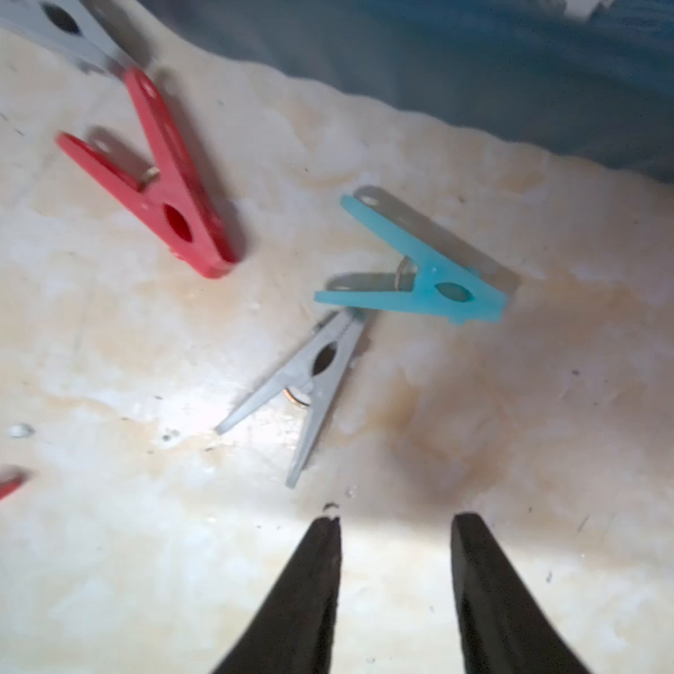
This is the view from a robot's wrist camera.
Prompt: Taking the teal clothespin seen at [450, 293] as the fixed target, in which direction, right or left, must the grey clothespin seen at [315, 368] travel within the frame? Format: JSON
Response: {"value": "right"}

Prompt: The red clothespin seen at [165, 197] is the target. Which way does the grey clothespin seen at [315, 368] have to move in the image to reach it, right or left? Format: JSON
Response: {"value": "left"}

Prompt: With the red clothespin seen at [165, 197] as the fixed target, is the grey clothespin seen at [315, 368] moved down or up in the image? Format: JSON
Response: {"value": "up"}

